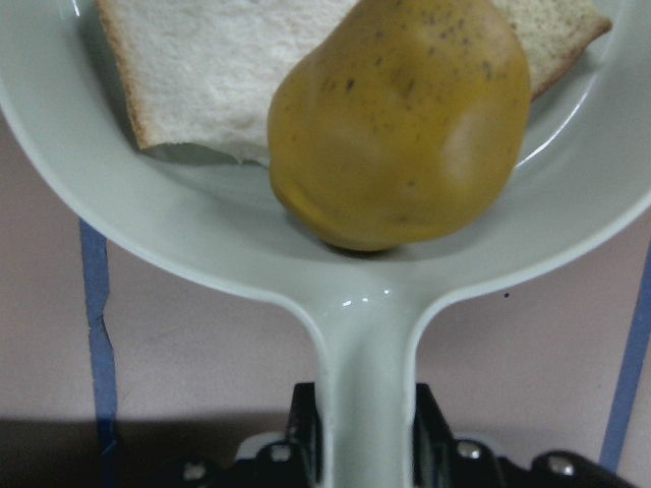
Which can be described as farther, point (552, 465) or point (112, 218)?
point (112, 218)

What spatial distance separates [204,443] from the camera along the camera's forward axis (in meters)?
0.221

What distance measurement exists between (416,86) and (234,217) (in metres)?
0.079

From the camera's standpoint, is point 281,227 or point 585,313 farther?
point 585,313

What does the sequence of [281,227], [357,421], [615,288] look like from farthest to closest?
[615,288]
[281,227]
[357,421]

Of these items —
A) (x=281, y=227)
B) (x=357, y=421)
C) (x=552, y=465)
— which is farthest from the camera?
(x=281, y=227)

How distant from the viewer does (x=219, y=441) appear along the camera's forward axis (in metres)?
0.221

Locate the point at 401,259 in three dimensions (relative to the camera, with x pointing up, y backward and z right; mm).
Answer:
(-5, -149, 23)

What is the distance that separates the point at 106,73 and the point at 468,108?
4.86 inches

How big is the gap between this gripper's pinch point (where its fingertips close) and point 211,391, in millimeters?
85

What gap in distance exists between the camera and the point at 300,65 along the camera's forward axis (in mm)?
132

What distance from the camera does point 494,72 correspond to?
113 mm

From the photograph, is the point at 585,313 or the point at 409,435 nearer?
the point at 409,435

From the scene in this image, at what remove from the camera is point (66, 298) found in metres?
0.202

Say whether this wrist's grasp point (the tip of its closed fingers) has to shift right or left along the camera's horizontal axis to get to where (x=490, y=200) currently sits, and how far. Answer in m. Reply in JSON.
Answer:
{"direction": "right", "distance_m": 0.032}

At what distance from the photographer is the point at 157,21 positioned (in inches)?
5.85

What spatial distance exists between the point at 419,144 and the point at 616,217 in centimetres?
6.3

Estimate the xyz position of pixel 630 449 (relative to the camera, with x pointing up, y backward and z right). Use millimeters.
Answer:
(-100, -228, 147)

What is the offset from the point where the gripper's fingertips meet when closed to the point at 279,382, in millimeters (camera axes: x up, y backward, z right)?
(-5, -54, -34)

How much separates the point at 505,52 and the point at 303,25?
6.4 cm

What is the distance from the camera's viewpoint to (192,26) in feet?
0.489

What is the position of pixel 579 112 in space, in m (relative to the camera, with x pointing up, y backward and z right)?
(0.046, -0.166, 0.089)

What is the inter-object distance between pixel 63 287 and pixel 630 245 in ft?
0.798

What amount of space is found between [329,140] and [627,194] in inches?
3.41

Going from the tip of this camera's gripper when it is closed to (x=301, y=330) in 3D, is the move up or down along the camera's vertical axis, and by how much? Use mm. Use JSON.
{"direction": "up", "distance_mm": 19}

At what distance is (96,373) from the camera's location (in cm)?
21.1

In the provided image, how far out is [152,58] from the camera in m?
0.151
